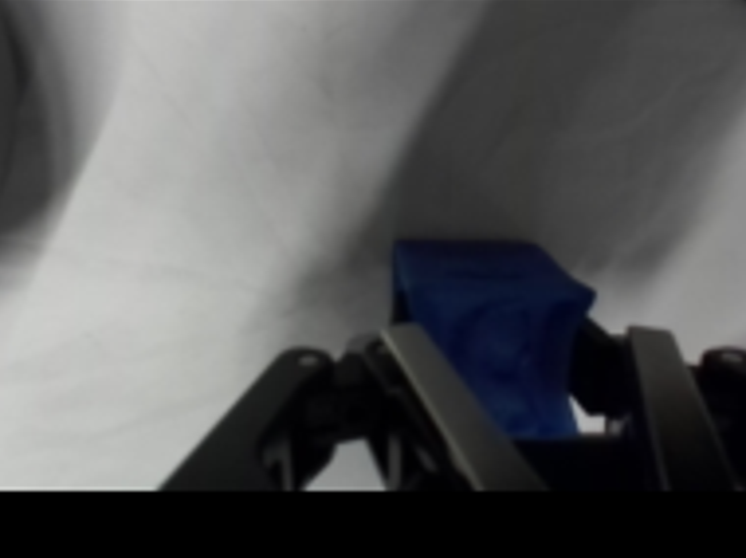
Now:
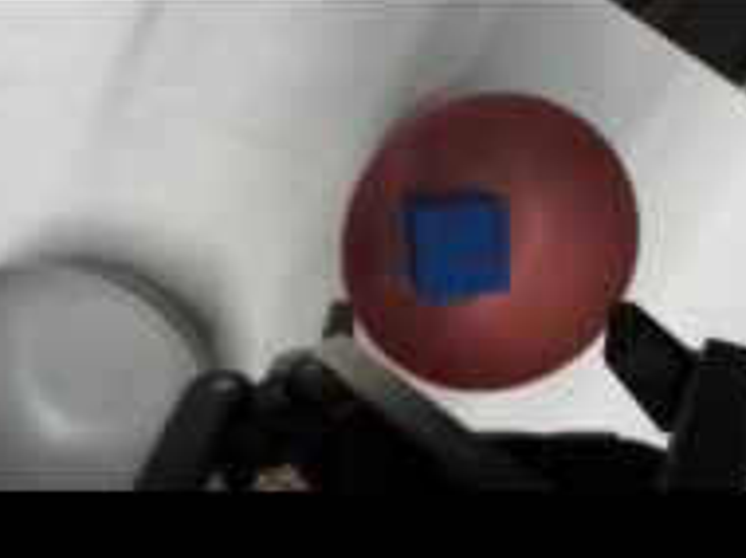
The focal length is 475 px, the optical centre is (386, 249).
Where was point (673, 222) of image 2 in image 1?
out of view
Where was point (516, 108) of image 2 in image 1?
out of view
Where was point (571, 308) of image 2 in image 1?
out of view
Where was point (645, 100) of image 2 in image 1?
out of view
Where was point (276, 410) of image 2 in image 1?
on the gripper
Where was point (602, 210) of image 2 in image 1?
out of view
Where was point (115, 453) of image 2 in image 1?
out of view
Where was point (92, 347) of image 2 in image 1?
out of view
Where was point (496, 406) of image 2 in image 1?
out of view
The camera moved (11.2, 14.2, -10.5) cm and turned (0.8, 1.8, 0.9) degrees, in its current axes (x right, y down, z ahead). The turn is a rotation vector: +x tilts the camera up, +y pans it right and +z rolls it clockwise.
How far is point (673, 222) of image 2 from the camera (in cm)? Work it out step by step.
In image 1: out of view, so can't triangulate
Depth by eye ≈ 34.0 cm
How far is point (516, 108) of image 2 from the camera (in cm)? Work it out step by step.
In image 1: out of view, so can't triangulate
Depth by eye ≈ 26.1 cm
